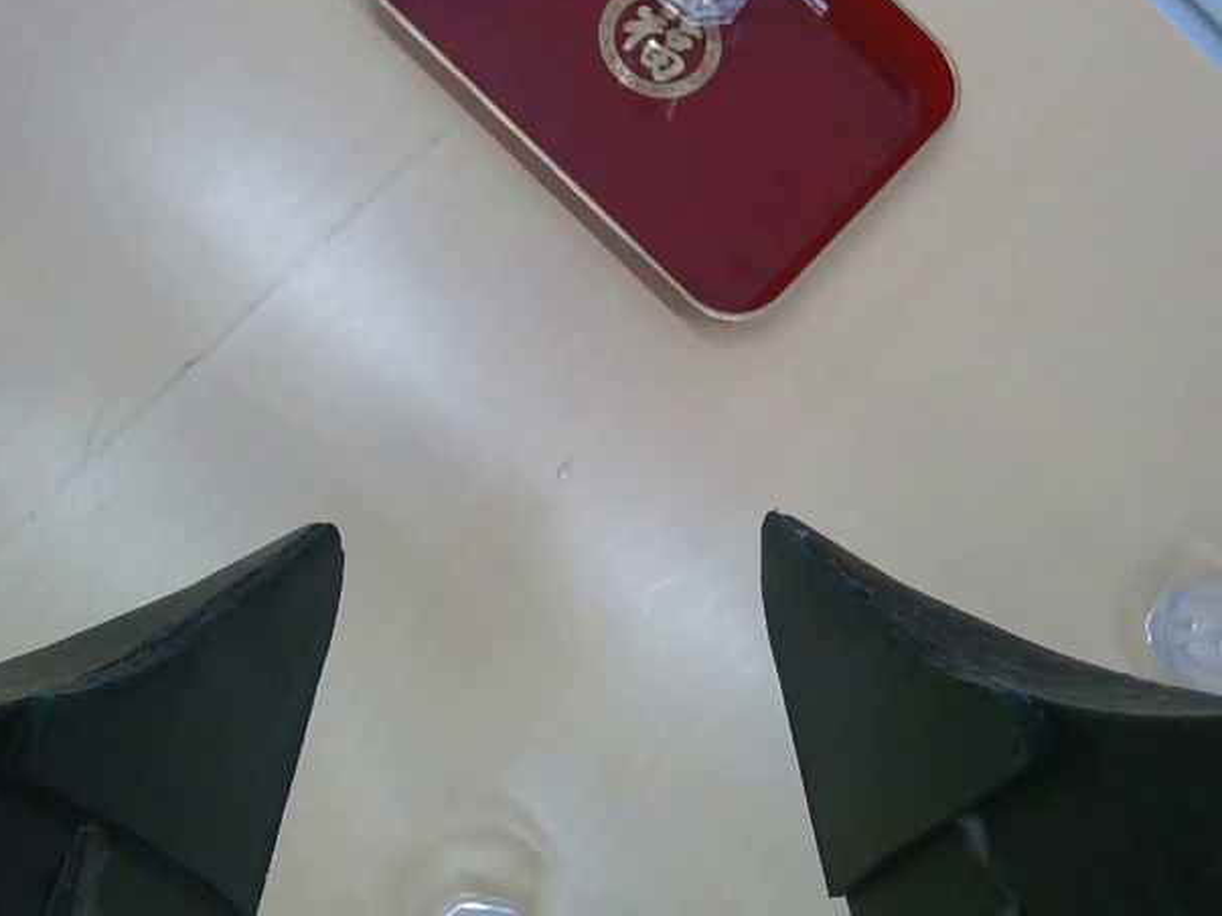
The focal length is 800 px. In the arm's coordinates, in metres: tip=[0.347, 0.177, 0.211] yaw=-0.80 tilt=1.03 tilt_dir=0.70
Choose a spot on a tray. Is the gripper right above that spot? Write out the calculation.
Tray: at (777, 134)
Going straight down, the gripper lands at: (512, 548)
Offset right in the image: about 0.116 m
Offset up in the image: about 0.181 m
Image right, in the arm's axes = (cos(yaw), sin(yaw)) = (cos(-0.80), sin(-0.80)) = (0.697, -0.717)
Image up, in the arm's axes = (-sin(yaw), cos(yaw)) = (0.717, 0.697)
Move = offset right * image right + offset up * image up = 0.116 * (0.697, -0.717) + 0.181 * (0.717, 0.697) = (0.211, 0.043) m
New position = tip + move = (0.347, 0.177) + (0.211, 0.043) = (0.558, 0.220) m
Distance to move = sqrt(0.211^2 + 0.043^2) = 0.215 m
Lined up (within 0.02 m)? 0.215 >= 0.02, so no
